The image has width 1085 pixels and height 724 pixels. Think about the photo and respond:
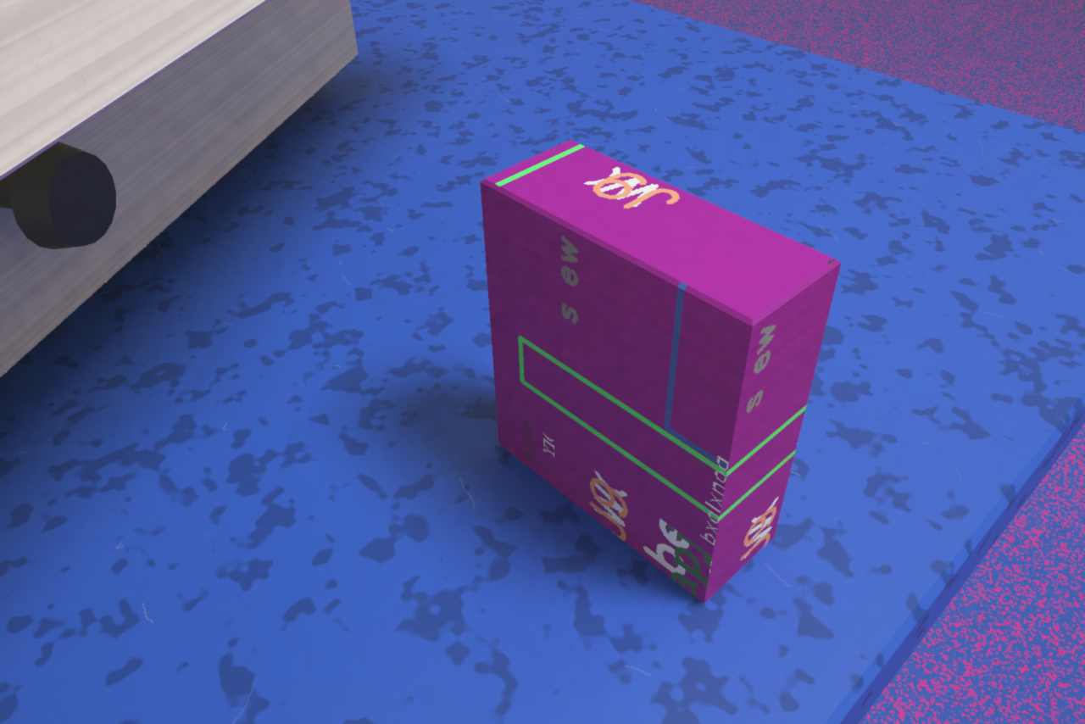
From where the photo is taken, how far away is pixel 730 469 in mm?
169

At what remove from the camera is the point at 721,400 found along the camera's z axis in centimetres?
16.0

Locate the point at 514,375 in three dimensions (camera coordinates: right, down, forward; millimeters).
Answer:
(-7, 3, 213)

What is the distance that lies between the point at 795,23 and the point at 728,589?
9.701 ft

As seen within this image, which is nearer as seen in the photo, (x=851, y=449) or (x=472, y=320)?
(x=851, y=449)

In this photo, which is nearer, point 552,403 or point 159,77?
point 552,403

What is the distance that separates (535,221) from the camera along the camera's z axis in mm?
177

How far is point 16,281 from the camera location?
0.790 feet

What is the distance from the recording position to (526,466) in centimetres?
23.1

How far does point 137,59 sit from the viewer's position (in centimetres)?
12.0

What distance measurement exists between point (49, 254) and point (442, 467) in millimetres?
132

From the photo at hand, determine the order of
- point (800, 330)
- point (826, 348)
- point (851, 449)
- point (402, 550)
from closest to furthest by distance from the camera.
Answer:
point (800, 330), point (402, 550), point (851, 449), point (826, 348)

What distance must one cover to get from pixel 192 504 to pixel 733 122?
28.0cm

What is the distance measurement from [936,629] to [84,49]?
1.22 metres

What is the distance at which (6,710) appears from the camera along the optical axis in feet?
0.59

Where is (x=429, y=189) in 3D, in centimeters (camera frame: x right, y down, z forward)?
(-4.5, -6.9, 34.6)

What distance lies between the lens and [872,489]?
223 millimetres
